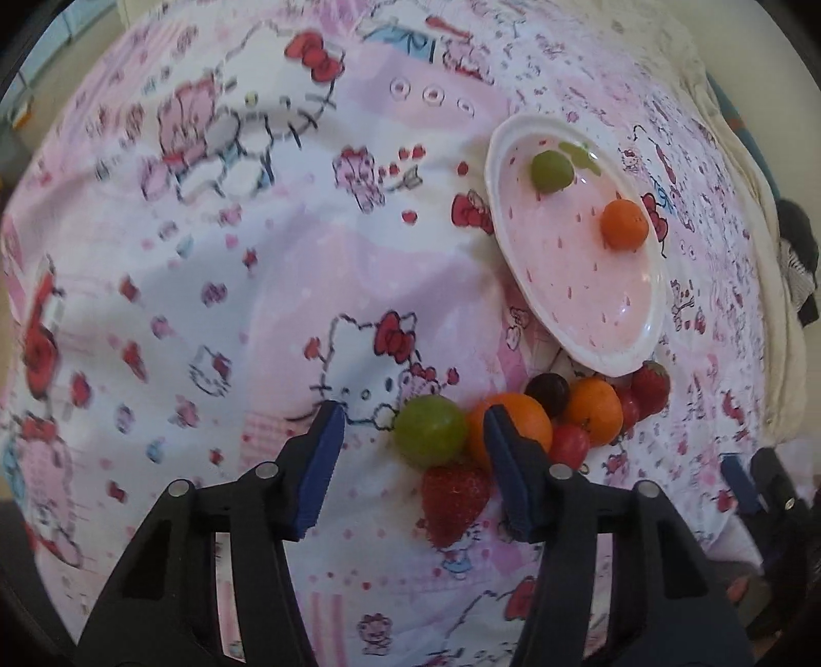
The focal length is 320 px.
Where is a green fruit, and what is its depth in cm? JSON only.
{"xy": [431, 427], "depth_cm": 12.4}
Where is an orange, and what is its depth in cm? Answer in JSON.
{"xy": [594, 408], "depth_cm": 14.9}
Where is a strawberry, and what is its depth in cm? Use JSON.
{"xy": [454, 492], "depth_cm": 11.9}
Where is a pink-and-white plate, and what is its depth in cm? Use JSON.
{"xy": [603, 299], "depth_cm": 21.0}
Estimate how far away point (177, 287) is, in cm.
9.1
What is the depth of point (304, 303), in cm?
11.9
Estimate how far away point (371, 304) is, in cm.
12.8
